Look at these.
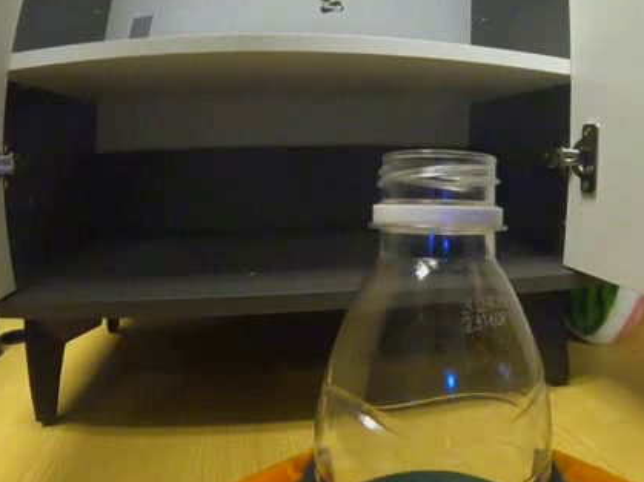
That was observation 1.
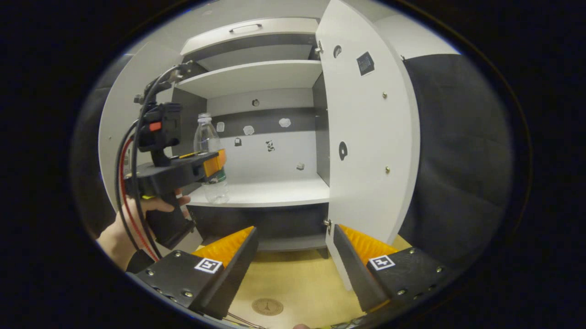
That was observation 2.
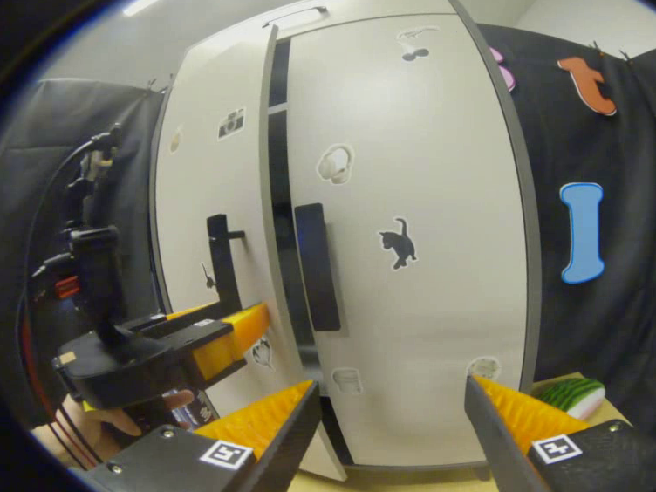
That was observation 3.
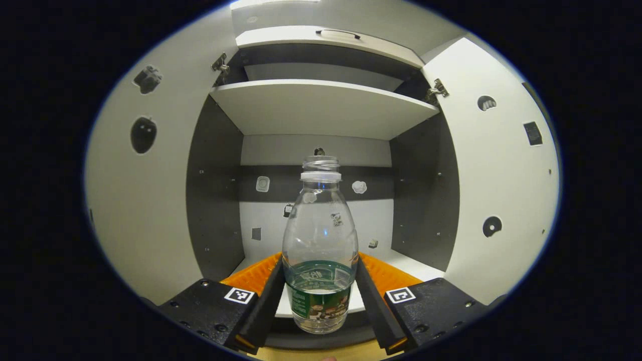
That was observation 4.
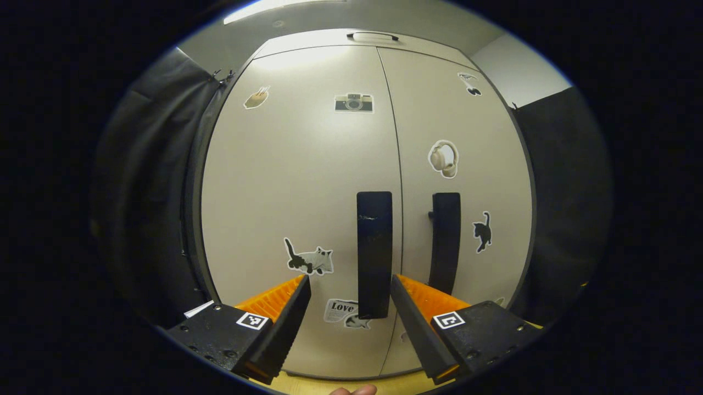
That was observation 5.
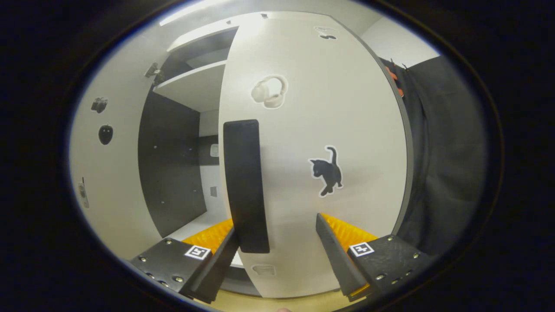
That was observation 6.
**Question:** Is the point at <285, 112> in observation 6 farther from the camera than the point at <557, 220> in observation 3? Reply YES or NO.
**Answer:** NO.

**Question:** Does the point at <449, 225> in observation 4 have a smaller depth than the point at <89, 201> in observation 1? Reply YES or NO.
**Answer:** YES.

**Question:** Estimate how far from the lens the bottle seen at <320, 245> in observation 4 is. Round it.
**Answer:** 4 inches.

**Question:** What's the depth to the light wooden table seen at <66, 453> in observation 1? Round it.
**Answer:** 13 inches.

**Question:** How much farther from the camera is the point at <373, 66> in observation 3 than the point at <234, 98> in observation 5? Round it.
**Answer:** 3 inches.

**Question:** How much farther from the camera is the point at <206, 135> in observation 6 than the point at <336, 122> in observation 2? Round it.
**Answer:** 6 inches.

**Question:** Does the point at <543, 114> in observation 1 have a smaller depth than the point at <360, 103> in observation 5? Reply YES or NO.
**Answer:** NO.

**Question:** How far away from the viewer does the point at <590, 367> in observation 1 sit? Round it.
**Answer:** 16 inches.

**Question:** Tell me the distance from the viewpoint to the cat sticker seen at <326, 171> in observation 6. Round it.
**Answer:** 5 inches.

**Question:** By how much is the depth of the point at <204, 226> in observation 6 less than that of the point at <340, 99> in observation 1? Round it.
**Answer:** 10 inches.

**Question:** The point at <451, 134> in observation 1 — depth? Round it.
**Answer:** 24 inches.

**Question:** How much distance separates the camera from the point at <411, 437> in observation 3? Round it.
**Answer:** 11 inches.

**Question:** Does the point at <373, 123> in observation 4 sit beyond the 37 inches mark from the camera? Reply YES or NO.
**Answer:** NO.

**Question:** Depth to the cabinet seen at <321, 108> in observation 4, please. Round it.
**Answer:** 12 inches.

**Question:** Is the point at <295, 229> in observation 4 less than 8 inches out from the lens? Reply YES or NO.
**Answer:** YES.

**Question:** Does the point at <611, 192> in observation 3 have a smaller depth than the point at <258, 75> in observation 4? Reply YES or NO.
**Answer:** NO.

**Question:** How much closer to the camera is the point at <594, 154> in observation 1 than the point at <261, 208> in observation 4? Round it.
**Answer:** 4 inches.

